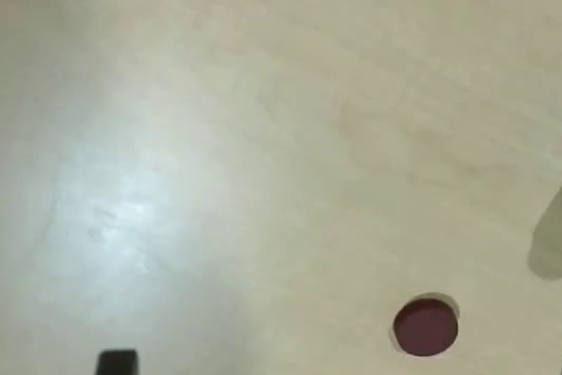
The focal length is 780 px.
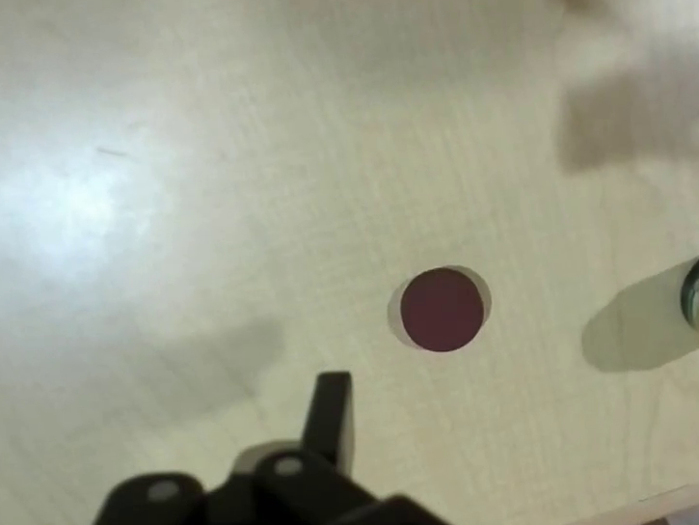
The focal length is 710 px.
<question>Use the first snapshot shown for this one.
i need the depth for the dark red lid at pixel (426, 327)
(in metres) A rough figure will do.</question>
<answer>0.50</answer>
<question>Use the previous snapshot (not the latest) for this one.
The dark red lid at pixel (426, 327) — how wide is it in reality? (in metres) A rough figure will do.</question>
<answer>0.04</answer>
